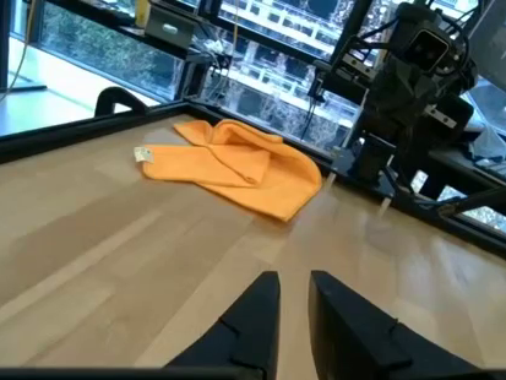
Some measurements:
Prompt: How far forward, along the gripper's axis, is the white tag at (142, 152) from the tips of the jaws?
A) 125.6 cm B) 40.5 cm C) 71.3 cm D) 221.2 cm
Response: B

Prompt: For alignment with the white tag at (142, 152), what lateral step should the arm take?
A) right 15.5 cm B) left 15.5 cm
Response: B

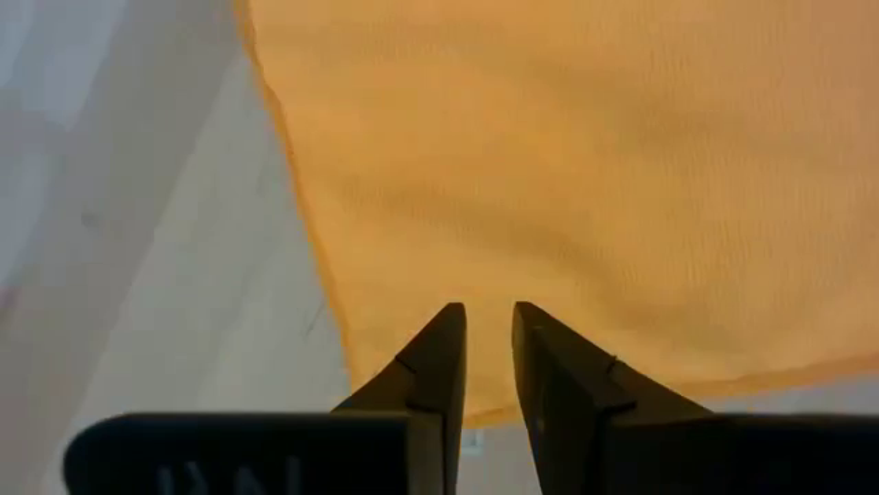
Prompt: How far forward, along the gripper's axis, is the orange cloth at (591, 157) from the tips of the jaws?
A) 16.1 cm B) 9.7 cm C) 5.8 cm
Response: C

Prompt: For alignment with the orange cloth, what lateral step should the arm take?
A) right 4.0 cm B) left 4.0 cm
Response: A

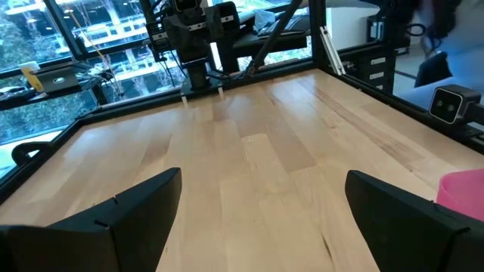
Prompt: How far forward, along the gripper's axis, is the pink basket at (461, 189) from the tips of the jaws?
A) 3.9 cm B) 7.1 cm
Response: B

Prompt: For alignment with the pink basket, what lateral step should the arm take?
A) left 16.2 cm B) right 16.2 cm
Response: B

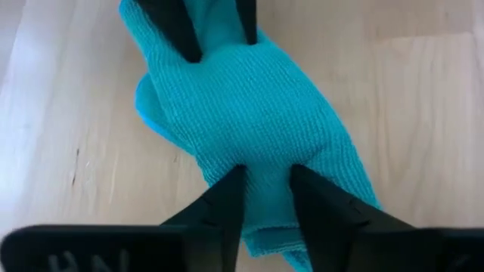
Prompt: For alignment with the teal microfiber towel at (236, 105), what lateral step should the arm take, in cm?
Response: left 1.3 cm

